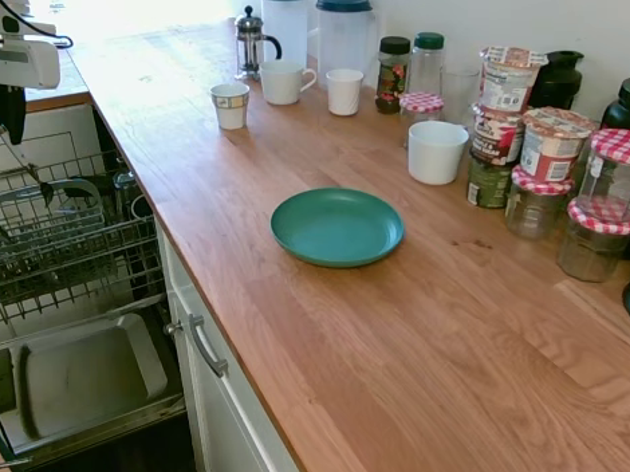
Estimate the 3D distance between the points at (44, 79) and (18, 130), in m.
0.126
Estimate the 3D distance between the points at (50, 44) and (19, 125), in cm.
15.4
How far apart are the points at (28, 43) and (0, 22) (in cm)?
5.3
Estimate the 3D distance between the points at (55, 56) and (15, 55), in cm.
6.0
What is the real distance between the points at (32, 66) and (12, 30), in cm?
5.7
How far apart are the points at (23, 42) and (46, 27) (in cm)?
4.4
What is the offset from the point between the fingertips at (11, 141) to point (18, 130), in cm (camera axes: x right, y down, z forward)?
1.6, -1.7, -0.9
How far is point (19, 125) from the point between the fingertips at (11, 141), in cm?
3.4
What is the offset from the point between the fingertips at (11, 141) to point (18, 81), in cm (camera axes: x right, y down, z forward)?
4.6, -8.7, -6.4
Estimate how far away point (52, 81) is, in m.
0.825
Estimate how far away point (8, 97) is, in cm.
85.2
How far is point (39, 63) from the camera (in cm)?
79.9
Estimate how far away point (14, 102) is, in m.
0.855
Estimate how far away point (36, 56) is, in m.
0.795
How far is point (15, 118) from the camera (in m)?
0.868
